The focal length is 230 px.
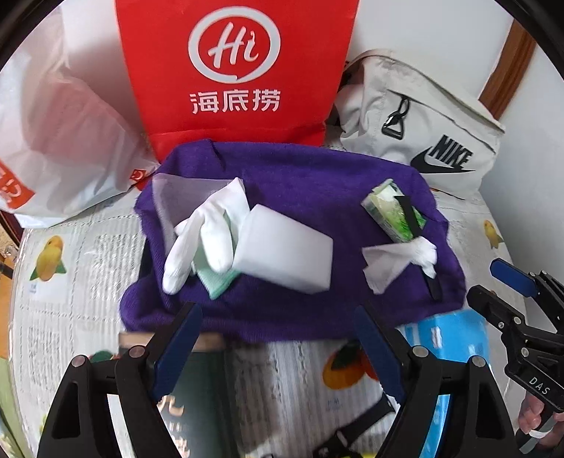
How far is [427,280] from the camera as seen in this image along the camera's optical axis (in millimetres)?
216

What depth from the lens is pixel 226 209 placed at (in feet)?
0.628

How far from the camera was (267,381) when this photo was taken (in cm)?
16.4

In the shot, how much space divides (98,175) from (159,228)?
0.118 meters

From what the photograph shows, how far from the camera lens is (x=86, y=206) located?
200 mm

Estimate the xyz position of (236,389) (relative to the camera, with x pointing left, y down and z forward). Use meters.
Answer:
(0.039, 0.137, 0.156)

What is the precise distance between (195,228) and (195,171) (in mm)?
101

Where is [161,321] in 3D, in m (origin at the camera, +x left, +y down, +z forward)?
(0.092, 0.069, 0.145)

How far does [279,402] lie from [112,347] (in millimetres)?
168

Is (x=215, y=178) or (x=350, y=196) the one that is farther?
(x=350, y=196)

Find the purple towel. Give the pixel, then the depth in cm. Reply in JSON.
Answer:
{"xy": [300, 180], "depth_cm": 27.7}

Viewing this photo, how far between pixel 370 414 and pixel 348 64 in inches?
17.93

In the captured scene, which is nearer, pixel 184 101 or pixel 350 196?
pixel 184 101

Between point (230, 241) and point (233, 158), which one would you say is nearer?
point (230, 241)

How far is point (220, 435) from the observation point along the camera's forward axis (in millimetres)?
92

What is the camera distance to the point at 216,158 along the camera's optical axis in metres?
0.248

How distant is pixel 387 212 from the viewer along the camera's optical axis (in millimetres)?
245

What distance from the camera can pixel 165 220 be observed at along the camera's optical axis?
18.6cm
